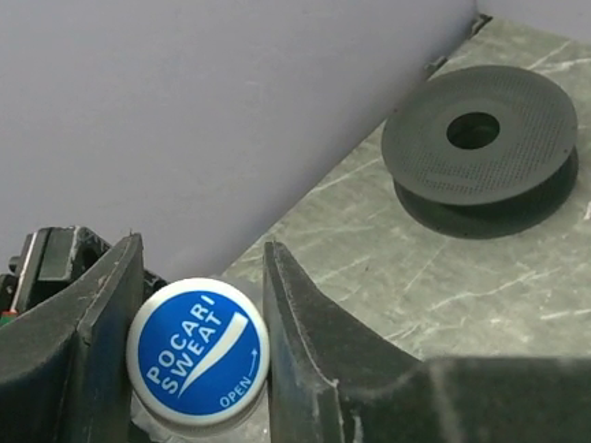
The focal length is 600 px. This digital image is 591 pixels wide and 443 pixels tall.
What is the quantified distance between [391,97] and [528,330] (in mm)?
376

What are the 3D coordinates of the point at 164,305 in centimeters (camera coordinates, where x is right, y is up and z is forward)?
(-2.7, -1.7, 11.9)

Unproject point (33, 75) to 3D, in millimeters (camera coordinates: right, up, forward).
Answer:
(-240, 133, 513)

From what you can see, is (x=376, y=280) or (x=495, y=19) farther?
(x=495, y=19)

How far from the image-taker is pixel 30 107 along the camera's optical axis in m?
0.524

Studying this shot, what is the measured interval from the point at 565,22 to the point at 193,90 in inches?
19.14

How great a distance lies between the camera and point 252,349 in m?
0.118

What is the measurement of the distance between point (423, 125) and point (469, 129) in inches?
1.97

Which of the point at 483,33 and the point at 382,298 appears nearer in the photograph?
the point at 382,298

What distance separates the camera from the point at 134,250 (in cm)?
13.2

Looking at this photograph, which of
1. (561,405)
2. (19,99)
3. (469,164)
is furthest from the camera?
(469,164)

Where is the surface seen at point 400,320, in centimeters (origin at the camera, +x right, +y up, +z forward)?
(10.6, -10.2, 64.1)

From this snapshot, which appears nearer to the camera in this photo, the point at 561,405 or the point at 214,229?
the point at 561,405

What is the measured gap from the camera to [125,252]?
5.09 inches

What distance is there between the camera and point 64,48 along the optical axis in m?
0.519

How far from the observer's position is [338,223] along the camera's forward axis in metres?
0.738

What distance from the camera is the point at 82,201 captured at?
0.607 metres

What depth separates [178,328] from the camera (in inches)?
4.65

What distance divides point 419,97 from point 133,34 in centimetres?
34.6

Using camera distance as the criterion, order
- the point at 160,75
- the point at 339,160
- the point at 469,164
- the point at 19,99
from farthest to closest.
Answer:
1. the point at 339,160
2. the point at 469,164
3. the point at 160,75
4. the point at 19,99

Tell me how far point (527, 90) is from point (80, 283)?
650mm

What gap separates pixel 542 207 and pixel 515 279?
0.089m

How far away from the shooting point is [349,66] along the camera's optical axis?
758 mm
